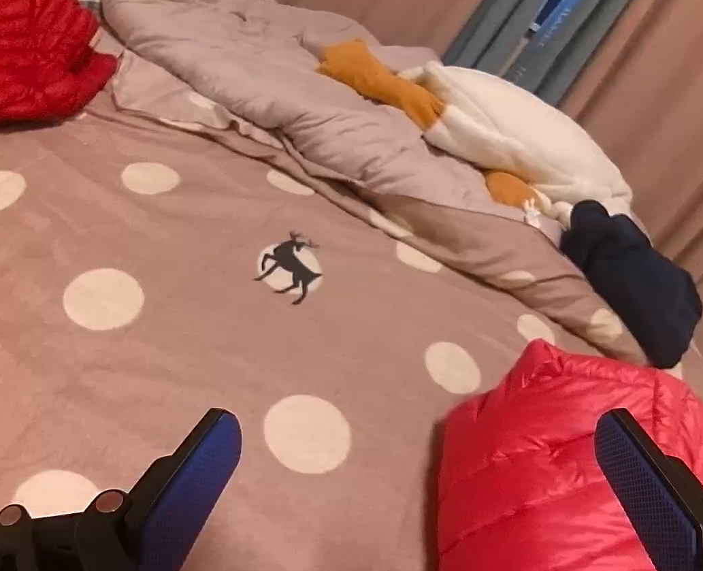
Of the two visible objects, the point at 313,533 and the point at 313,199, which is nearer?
the point at 313,533

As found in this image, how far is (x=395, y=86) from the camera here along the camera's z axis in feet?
2.338

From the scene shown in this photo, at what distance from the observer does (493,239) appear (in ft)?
1.818

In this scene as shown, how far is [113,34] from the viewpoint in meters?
0.646

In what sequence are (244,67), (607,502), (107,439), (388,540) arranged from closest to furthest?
(607,502) < (107,439) < (388,540) < (244,67)

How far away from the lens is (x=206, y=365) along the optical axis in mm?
313

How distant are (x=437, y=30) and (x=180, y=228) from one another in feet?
3.852

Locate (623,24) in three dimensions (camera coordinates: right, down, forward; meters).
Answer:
(0.801, -0.836, 0.918)

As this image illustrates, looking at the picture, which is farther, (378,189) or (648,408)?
(378,189)

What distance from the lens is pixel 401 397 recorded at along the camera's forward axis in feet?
1.241

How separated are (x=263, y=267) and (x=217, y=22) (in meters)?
0.660

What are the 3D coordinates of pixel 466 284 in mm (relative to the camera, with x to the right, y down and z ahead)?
(158, -2, 566)

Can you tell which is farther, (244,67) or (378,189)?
(244,67)

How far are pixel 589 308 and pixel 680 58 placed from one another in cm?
108.1

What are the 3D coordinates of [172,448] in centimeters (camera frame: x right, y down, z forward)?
(-12.5, 10.7, 25.3)

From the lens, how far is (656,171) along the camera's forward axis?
1130 mm

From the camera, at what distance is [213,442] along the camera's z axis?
9.8cm

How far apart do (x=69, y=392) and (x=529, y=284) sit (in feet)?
1.864

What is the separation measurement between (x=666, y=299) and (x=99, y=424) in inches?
30.89

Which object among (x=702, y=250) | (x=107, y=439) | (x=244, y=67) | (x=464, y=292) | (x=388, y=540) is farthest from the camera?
(x=702, y=250)

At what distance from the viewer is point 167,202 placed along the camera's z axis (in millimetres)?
420

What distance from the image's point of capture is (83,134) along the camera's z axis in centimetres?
42.9

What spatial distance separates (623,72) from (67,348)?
4.873 ft
